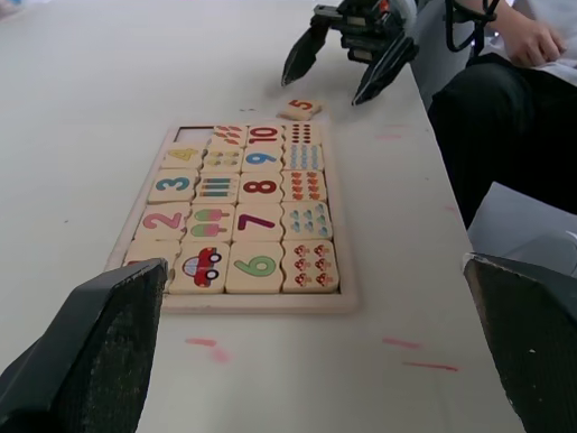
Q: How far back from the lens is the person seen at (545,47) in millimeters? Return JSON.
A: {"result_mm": 944}
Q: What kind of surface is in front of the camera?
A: It is a plain white tabletop with a few red marks on it.
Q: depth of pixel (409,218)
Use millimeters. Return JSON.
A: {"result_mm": 272}
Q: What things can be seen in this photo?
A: There is a wooden number puzzle in a tray, a loose puzzle piece, another black gripper, the open jaws of the near gripper, and part of a person in dark trousers.
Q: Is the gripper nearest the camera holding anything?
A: No, its jaws are open and there is nothing between them that it is gripping.
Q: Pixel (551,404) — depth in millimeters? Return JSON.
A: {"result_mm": 72}
